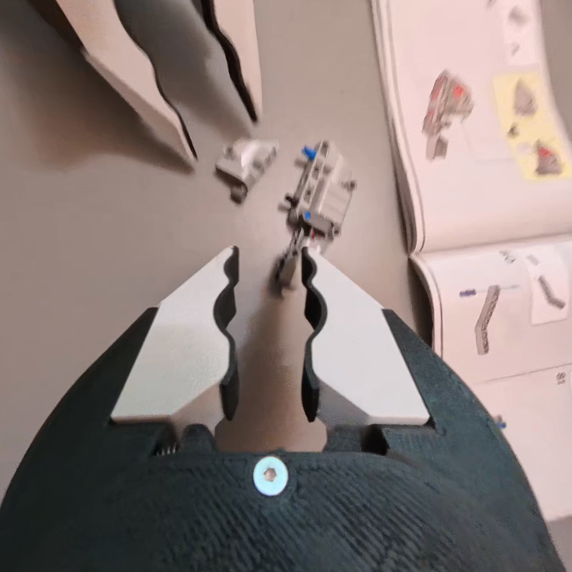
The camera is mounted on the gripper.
Question: Depth difference? the assembly at pixel [287, 265] vs. pixel [309, 355].
Options: 102 millimeters | 219 millimeters
Answer: 102 millimeters

Question: Checking: how far is pixel [339, 201] from my camera right now?
Options: 361 millimeters | 91 millimeters | 181 millimeters
Answer: 181 millimeters

Question: What distance separates the assembly at pixel [287, 265] from pixel [309, 355]?
Options: 34 millimeters | 19 millimeters | 60 millimeters | 107 millimeters
Answer: 107 millimeters

Question: What's nearer the camera in this picture, pixel [473, 208] or pixel [60, 206]?
Options: pixel [473, 208] | pixel [60, 206]
Answer: pixel [60, 206]

Question: Range to pixel [301, 200]?
Options: 326 millimeters | 52 millimeters | 96 millimeters | 177 millimeters
Answer: 177 millimeters

